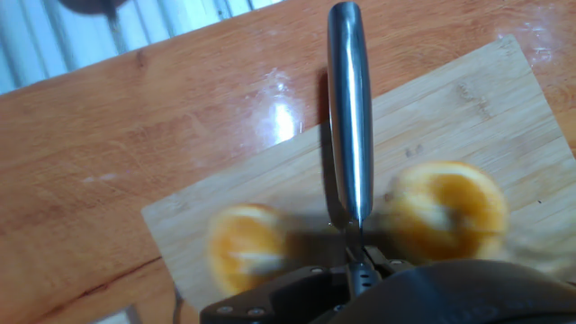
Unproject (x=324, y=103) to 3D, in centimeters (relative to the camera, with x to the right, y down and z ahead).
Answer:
(2.6, -5.0, 34.2)

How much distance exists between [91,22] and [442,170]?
0.313 meters

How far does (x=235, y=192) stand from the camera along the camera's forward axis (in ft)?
1.057

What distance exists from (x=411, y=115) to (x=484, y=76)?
0.066 metres

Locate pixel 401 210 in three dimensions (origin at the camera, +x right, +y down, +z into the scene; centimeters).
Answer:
(8.6, 3.7, 32.5)

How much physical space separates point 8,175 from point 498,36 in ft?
1.392

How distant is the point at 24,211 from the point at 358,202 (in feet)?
0.946

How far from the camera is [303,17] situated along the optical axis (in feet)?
1.125

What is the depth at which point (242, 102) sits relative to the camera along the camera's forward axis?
34.1 cm

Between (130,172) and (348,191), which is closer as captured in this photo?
(348,191)

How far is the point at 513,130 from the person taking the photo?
0.327 meters

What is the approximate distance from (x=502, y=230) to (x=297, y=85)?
0.203m

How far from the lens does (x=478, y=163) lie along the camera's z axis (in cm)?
32.6

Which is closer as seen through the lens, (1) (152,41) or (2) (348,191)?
(2) (348,191)

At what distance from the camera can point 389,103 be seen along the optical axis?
0.325m

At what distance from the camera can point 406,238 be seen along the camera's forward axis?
0.325 metres

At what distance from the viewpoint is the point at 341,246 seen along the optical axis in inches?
12.75

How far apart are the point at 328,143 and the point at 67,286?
0.245 m

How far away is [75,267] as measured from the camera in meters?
0.337

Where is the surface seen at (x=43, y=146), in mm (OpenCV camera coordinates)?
(-206, -14, 337)
